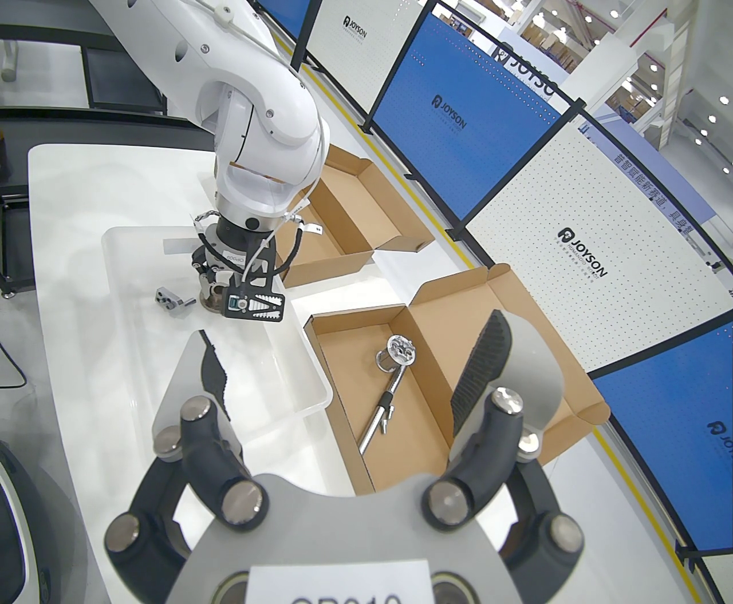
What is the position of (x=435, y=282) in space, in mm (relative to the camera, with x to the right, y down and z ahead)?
(149, -31, 524)

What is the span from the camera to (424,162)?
2322 millimetres

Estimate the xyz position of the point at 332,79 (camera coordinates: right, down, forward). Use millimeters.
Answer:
(-245, -2282, 2735)

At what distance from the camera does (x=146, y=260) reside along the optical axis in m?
0.400

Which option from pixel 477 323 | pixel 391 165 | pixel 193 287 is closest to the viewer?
pixel 193 287

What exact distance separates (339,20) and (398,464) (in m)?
3.650

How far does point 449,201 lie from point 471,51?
1092 mm

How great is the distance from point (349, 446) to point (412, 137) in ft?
8.518

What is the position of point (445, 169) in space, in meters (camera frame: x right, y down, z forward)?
(0.728, -1.068, 2.211)

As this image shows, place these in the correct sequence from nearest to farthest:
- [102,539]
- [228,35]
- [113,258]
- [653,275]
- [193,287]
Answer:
[228,35] < [102,539] < [113,258] < [193,287] < [653,275]

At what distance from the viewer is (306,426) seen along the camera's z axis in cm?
38.7

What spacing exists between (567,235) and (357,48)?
251.6cm

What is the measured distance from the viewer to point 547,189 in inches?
69.50

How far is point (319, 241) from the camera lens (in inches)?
23.41

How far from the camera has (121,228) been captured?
33.3 centimetres

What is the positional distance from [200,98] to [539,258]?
2145 millimetres

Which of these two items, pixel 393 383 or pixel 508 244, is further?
pixel 508 244

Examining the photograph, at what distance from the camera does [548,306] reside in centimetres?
187.8

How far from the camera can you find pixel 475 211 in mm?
2114

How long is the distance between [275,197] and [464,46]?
8.455 feet

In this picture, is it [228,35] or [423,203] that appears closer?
[228,35]

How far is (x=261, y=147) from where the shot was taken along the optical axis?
0.250 metres

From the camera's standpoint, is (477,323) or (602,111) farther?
(602,111)
